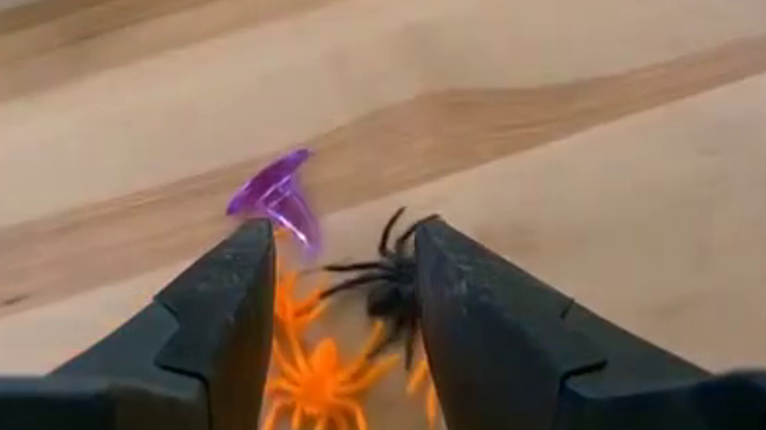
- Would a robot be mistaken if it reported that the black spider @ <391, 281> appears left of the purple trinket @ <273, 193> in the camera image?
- yes
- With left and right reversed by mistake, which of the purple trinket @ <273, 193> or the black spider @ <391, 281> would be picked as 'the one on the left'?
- the black spider
